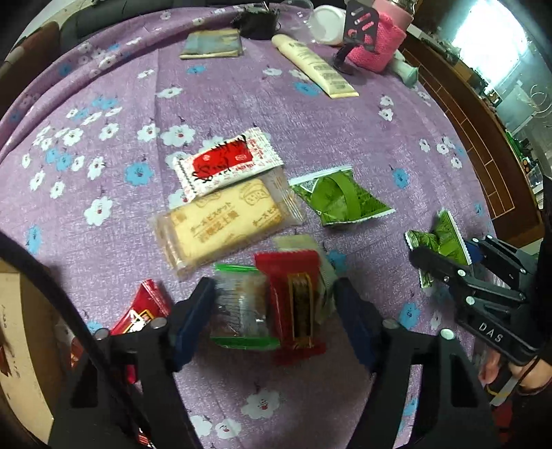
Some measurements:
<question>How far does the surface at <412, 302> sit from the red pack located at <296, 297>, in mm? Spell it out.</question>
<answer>One hundred fourteen millimetres</answer>
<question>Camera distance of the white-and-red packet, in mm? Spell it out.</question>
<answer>One hundred thirty-four millimetres</answer>
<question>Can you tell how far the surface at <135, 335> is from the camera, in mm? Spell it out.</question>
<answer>Sixty-five millimetres</answer>
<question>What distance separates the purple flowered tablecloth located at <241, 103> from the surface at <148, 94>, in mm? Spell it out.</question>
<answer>One hundred millimetres</answer>
